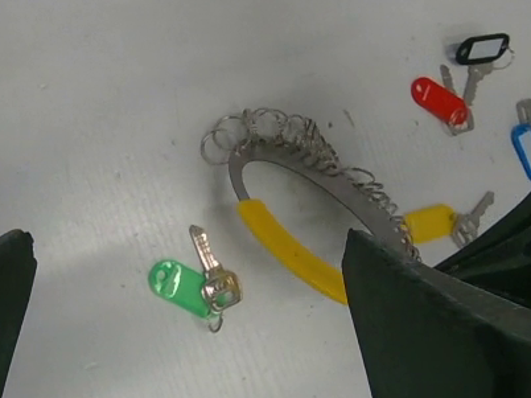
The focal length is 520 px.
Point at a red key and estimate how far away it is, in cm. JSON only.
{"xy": [437, 99], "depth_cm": 37.3}
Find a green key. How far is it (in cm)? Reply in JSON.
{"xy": [186, 288], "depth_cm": 30.0}
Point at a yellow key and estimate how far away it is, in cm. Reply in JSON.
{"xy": [427, 221], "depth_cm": 36.1}
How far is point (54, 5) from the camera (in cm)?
29.9
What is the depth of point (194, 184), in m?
0.312
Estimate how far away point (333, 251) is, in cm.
33.7
